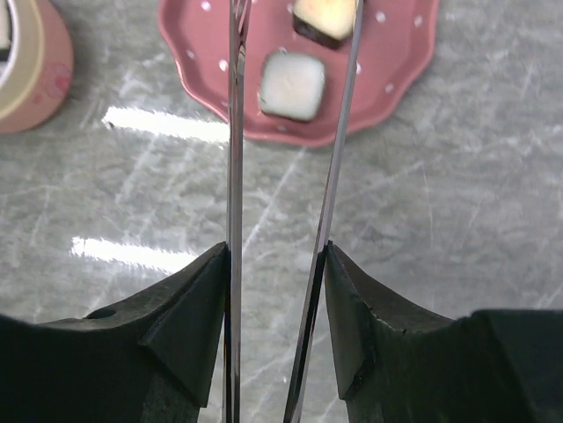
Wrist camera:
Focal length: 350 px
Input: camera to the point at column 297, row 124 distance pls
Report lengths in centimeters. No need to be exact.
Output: 26 cm
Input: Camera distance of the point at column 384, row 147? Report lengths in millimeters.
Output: 269 mm
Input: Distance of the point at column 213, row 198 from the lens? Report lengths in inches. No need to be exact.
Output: 11 in
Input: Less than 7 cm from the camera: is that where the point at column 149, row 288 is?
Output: nope
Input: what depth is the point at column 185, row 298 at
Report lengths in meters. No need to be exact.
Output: 0.09 m
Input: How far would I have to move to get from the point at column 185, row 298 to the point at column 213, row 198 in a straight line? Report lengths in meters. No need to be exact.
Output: 0.19 m
